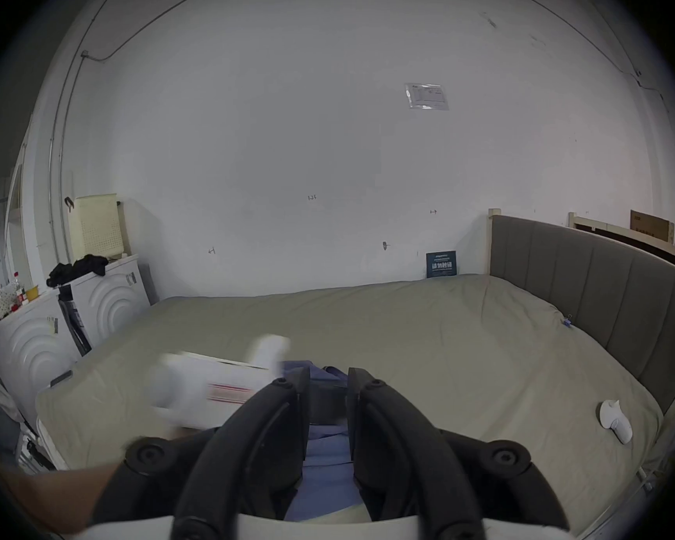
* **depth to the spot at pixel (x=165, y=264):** 48 in
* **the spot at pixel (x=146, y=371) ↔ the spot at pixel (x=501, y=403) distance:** 39 in
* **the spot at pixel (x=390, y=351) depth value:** 23 in
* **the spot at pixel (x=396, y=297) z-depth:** 36 in
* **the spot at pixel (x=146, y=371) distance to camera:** 20 in
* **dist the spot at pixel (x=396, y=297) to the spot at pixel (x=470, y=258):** 22 in
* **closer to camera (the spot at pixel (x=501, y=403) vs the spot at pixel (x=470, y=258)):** the spot at pixel (x=501, y=403)
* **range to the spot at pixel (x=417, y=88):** 34 in
